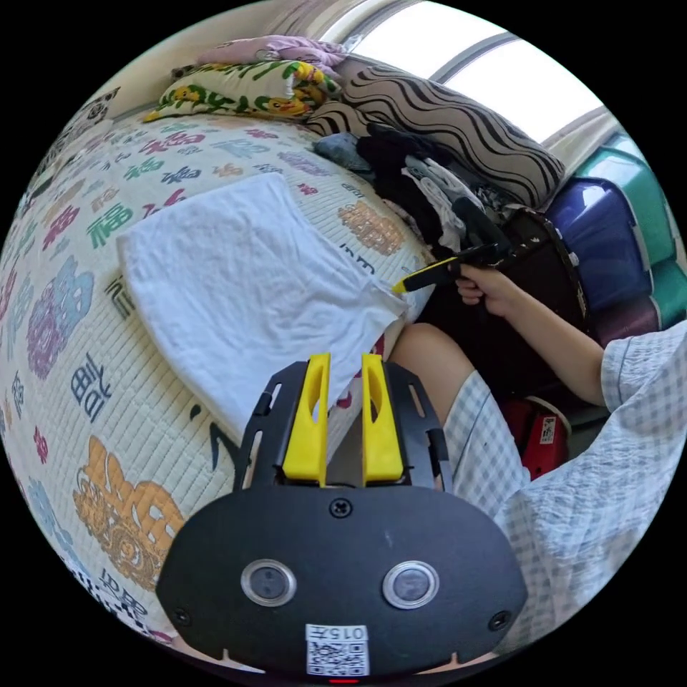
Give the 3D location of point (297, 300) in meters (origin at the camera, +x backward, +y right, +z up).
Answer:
(-0.279, -0.070, 0.074)

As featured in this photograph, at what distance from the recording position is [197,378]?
17.8 centimetres

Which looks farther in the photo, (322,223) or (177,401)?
(322,223)

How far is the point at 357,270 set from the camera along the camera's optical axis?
352mm

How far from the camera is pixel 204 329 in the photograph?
0.203 meters

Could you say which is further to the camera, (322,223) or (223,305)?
(322,223)

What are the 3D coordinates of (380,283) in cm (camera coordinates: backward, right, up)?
(-37.0, 6.5, 13.0)

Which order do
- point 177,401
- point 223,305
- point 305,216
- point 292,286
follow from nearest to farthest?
point 177,401, point 223,305, point 292,286, point 305,216

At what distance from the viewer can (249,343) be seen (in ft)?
0.762

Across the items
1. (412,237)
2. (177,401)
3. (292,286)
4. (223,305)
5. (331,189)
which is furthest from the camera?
(412,237)

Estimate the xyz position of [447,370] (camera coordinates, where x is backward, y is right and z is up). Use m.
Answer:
(-0.302, 0.164, -0.030)

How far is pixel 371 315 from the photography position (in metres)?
0.328

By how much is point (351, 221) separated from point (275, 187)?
0.650ft

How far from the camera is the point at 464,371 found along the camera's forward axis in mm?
299

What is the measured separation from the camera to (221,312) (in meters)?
0.220

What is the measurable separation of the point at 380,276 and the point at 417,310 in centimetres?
13.0

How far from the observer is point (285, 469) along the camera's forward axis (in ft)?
0.201

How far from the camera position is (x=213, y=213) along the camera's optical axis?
209 millimetres

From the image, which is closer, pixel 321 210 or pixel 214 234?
pixel 214 234

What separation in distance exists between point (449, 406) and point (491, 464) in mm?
115

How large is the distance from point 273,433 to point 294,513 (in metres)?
0.035

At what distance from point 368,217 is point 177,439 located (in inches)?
23.81

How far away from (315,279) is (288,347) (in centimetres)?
12.0
